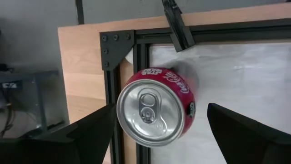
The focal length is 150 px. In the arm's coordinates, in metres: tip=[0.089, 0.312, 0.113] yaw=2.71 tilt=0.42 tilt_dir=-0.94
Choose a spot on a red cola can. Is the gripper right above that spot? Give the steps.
Red cola can: pixel (156, 107)
Spot straight below the gripper: (171, 97)
Error right in the picture: about -0.015 m
Error up in the picture: about -0.012 m
Picture right, in the arm's axes = (cos(yaw), sin(yaw)) = (cos(2.71), sin(2.71)) = (-0.908, 0.418)
Picture up, in the arm's axes = (-sin(yaw), cos(yaw)) = (-0.418, -0.908)
Move = error right * picture right + error up * picture up = -0.015 * (-0.908, 0.418) + (-0.012) * (-0.418, -0.908) = (0.019, 0.005) m
Goal = tip + move = (0.089, 0.312) + (0.019, 0.005) = (0.108, 0.317) m
Length of the move = sqrt(0.019^2 + 0.005^2) = 0.01965 m
Lined up (within 0.02 m)? 0.01965 < 0.02, so yes
